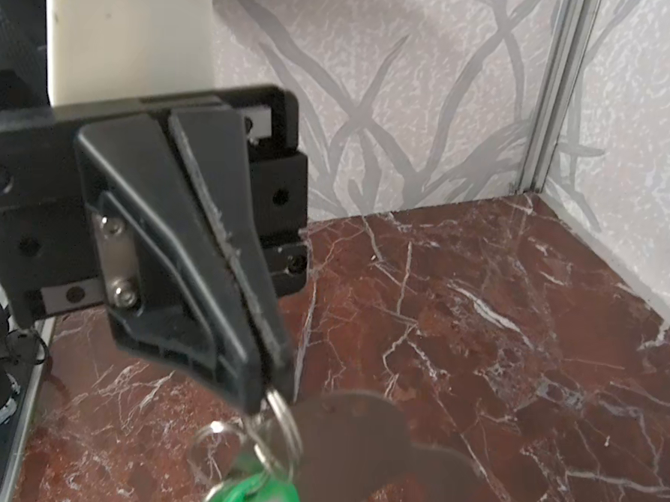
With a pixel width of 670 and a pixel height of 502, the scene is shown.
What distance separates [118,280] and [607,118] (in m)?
0.747

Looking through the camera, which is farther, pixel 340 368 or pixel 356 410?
pixel 340 368

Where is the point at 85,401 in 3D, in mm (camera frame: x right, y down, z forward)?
(-263, 149, 502)

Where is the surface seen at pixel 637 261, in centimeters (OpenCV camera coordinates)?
(38.6, 1.5, 70.6)

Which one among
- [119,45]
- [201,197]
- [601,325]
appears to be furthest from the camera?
[601,325]

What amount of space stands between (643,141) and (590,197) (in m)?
0.111

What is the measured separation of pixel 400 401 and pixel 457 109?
454mm

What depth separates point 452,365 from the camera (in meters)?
0.562

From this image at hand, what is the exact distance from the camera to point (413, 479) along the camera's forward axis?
0.459 m

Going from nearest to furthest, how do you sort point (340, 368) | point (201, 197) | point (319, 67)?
point (201, 197) → point (340, 368) → point (319, 67)

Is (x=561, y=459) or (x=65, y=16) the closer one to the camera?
(x=65, y=16)

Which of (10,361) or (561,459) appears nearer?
(561,459)

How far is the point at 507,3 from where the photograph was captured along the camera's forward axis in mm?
726

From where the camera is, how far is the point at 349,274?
0.673m

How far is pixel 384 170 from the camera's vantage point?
824mm

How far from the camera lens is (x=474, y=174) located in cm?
87.0

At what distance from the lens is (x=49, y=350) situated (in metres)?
0.552

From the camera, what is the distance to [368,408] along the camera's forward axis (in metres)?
0.511

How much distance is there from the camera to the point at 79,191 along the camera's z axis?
0.443 feet

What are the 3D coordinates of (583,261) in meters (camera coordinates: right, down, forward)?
(0.322, 0.014, 0.711)

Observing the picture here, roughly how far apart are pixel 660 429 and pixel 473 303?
21.2 cm

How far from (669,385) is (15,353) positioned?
27.27 inches

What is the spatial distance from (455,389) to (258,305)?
47.4cm
